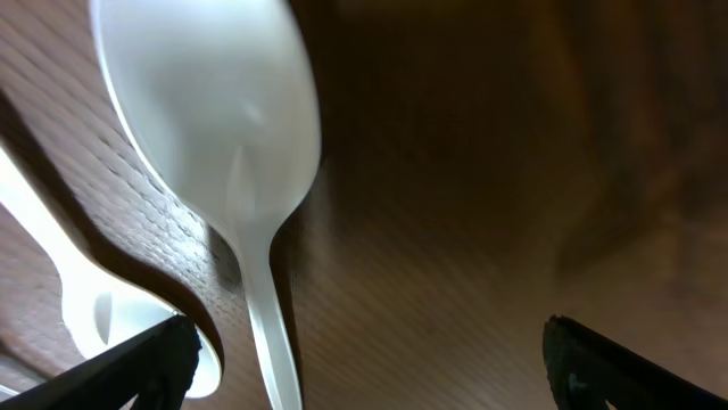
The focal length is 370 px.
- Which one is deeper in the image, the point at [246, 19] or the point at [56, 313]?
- It's the point at [56, 313].
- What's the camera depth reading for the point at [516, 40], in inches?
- Depth: 2.9 inches.
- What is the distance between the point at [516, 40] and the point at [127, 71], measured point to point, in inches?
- I get 3.1 inches.
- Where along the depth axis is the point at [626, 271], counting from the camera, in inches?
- About 4.2 inches.
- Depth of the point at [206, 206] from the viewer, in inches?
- Roughly 3.5 inches from the viewpoint.
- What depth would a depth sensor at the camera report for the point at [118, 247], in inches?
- Roughly 3.8 inches from the viewpoint.
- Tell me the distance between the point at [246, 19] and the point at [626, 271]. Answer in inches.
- Looks like 4.7 inches.
